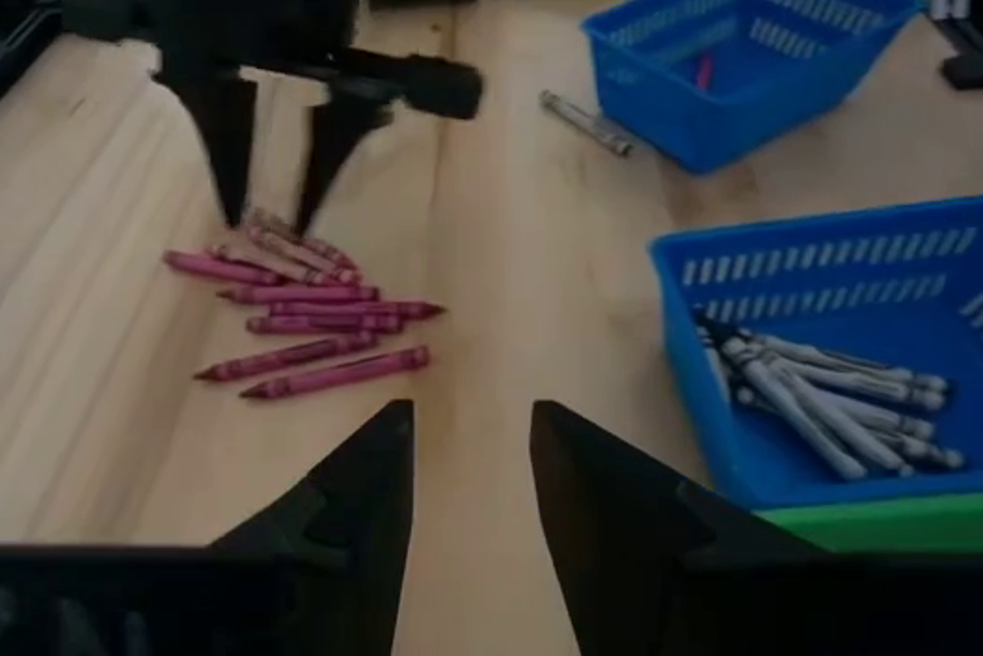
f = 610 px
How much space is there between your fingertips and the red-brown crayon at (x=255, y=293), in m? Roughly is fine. The red-brown crayon at (x=255, y=293) is 0.24m away.
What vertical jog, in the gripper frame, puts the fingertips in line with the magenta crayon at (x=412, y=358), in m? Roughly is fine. Move the gripper 0.06m down.
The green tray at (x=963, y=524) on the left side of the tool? no
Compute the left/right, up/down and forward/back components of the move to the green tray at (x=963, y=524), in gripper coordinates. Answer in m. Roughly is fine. Move the gripper 0.15m right, 0.06m down and 0.05m forward.
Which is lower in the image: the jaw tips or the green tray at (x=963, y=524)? In the image, the green tray at (x=963, y=524) appears lower than the jaw tips.
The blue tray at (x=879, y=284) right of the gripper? yes
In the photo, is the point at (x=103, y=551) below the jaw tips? Yes.
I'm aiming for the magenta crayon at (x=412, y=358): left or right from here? Hmm, left.
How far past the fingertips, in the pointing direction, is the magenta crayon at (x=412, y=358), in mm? It's 167mm.
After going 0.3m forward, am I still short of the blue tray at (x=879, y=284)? no
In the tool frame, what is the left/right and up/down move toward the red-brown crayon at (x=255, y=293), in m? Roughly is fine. Move the gripper 0.10m left and 0.04m down.
